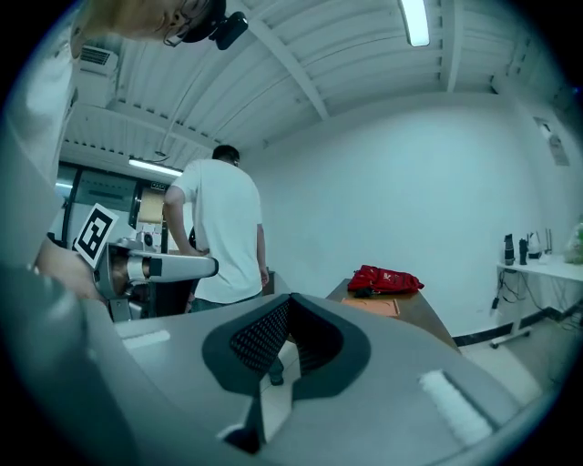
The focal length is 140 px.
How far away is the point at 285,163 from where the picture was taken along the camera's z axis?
1802 millimetres

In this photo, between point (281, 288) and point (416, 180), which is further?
point (281, 288)

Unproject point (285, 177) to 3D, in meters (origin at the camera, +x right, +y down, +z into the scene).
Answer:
(-0.088, -0.723, 1.783)

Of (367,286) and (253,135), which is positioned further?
(253,135)

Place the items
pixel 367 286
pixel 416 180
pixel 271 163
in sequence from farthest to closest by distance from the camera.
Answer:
pixel 271 163
pixel 416 180
pixel 367 286

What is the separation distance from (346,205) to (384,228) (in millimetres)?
426

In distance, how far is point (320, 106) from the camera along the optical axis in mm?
1307

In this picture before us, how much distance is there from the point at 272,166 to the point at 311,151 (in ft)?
2.143

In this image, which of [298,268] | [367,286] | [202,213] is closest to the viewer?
[202,213]

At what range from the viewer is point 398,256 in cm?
100.1

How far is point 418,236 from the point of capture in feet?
3.003

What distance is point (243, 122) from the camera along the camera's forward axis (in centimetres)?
169.8

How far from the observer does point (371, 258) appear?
113.7cm

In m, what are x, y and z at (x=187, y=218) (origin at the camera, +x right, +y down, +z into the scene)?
(-2.750, -0.306, 3.097)

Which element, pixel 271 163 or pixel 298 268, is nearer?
pixel 298 268

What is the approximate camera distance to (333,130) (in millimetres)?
1412

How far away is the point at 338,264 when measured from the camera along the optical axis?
131.1 cm

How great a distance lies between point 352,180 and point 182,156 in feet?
10.843

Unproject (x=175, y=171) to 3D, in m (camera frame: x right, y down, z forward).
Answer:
(-2.476, -1.254, 2.270)

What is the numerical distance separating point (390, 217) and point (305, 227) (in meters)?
0.870

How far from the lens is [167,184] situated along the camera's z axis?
2994 mm

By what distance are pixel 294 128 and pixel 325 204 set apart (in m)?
1.310

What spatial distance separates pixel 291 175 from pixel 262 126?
984mm
